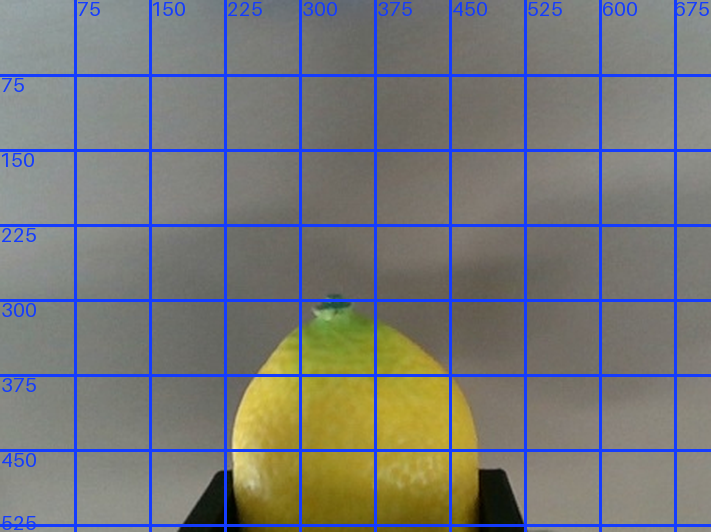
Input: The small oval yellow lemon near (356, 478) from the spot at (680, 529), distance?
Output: ~7.9 inches
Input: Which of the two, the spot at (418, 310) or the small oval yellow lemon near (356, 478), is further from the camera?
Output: the spot at (418, 310)
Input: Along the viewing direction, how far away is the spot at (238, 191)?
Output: ~8.5 inches
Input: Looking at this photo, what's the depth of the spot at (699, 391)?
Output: ~8.3 inches
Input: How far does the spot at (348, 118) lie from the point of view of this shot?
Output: ~7.5 inches
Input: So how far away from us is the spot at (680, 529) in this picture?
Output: ~9.9 inches
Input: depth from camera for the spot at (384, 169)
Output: ~7.8 inches
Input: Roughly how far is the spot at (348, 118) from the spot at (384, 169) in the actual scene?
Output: ~0.8 inches
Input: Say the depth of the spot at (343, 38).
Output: ~7.0 inches
